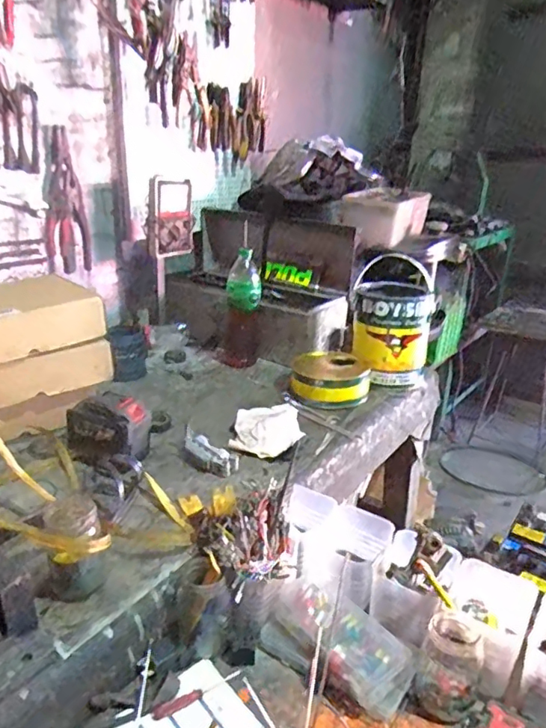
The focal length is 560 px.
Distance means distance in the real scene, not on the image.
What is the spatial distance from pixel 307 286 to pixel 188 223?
35.7 cm

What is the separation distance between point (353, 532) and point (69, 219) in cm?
84.4

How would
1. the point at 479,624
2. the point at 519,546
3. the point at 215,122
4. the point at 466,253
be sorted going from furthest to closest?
the point at 466,253 → the point at 215,122 → the point at 519,546 → the point at 479,624

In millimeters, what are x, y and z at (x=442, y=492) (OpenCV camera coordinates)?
(545, 412, 1792)

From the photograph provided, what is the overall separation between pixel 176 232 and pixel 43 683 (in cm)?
99.7

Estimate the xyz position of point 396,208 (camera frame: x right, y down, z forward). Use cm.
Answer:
(29.6, -37.3, 133.4)

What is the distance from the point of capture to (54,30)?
3.496ft

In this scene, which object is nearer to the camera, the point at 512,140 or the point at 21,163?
the point at 21,163

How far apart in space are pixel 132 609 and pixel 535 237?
2238 millimetres

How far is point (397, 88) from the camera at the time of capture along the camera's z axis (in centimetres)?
195.5

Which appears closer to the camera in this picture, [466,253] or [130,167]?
[130,167]

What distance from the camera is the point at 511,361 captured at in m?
2.14

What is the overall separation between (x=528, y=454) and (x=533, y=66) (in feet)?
4.92

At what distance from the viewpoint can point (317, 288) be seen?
1495mm

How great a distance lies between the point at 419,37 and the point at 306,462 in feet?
6.93

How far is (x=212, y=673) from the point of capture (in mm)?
630

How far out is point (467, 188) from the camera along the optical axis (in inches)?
89.22

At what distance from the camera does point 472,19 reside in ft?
7.21

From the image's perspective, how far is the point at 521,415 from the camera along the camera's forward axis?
7.017 feet

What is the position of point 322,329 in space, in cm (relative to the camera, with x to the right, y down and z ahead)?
(11.8, -8.2, 132.0)

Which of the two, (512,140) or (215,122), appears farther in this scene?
(512,140)

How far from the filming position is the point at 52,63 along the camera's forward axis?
1093mm

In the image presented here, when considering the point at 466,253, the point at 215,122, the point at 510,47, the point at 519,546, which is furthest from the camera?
the point at 510,47
